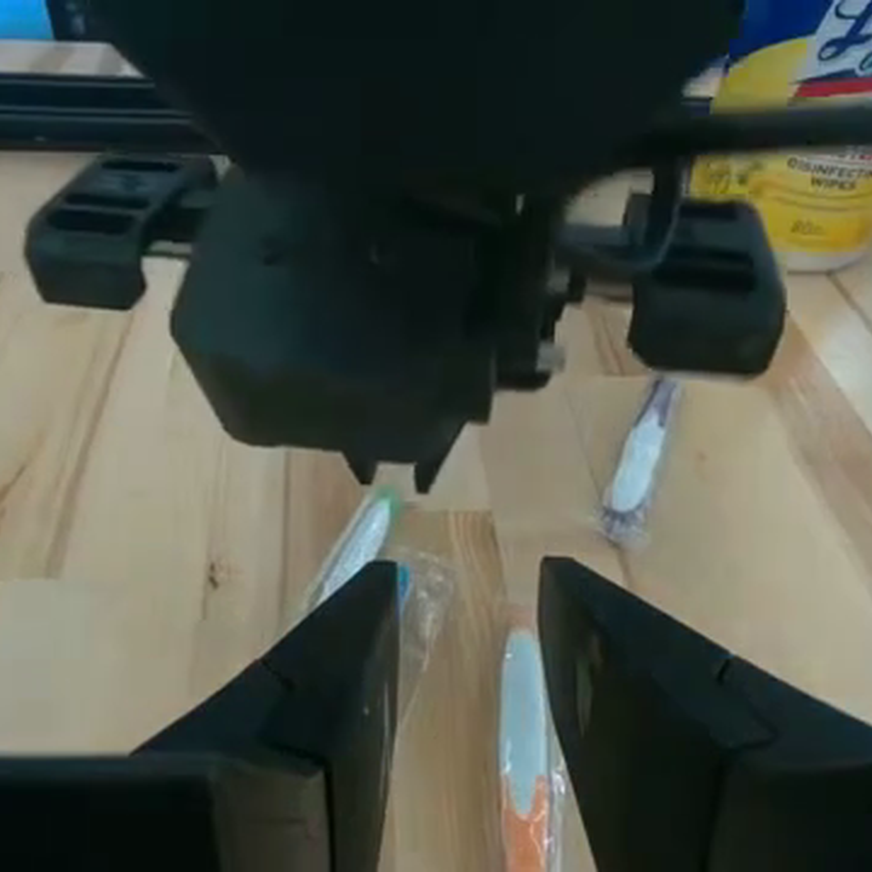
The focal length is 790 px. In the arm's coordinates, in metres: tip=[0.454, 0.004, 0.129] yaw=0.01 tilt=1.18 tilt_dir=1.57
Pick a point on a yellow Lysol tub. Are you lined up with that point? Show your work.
Yellow Lysol tub: pixel (822, 49)
Going straight down, the gripper lands: below the image
Gap right in the image ≈ 0.183 m
Gap up in the image ≈ 0.321 m
Image right, in the arm's axes = (cos(yaw), sin(yaw)) = (cos(0.01), sin(0.01)) = (1.000, 0.010)
Image up, in the arm's axes = (-sin(yaw), cos(yaw)) = (-0.010, 1.000)
Move = gap right * image right + gap up * image up = 0.183 * (1.000, 0.010) + 0.321 * (-0.010, 1.000) = (0.180, 0.323) m
Goal = tip + move = (0.454, 0.004) + (0.180, 0.323) = (0.634, 0.327) m
Distance to move = sqrt(0.180^2 + 0.323^2) = 0.370 m
Lined up (within 0.02 m)? 0.370 >= 0.02, so no
